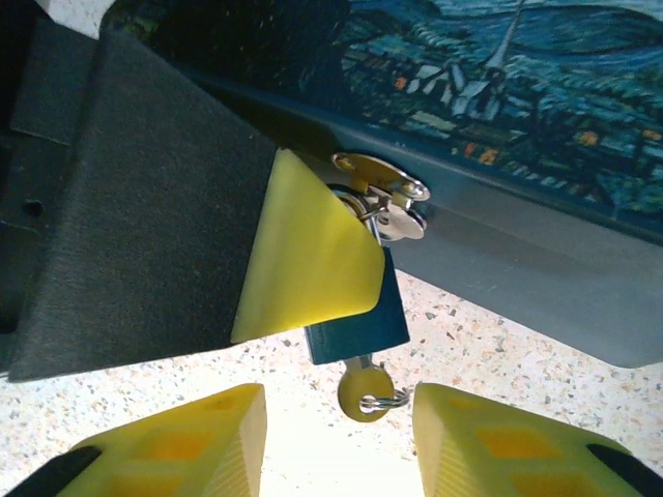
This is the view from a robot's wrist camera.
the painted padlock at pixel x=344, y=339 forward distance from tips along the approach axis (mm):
7
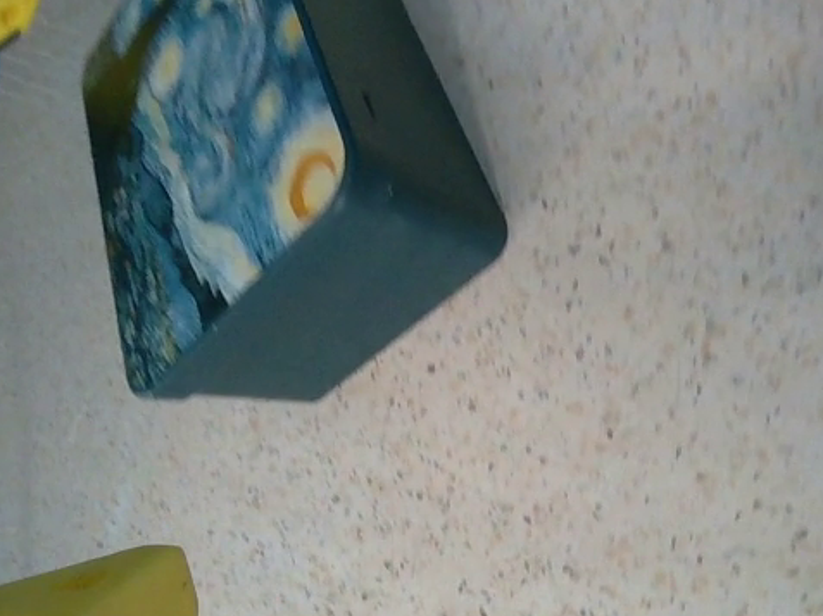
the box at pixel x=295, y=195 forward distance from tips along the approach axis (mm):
119
